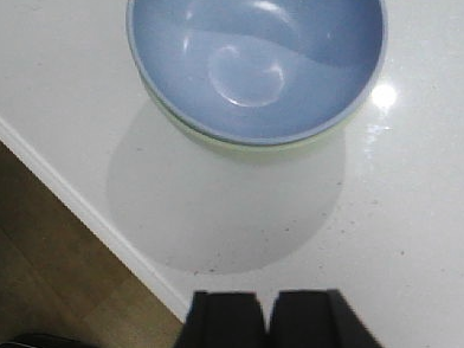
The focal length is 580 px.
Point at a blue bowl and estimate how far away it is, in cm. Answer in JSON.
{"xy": [256, 25], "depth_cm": 36.9}
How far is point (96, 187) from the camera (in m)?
0.35
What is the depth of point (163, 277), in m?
0.33
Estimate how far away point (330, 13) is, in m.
0.35
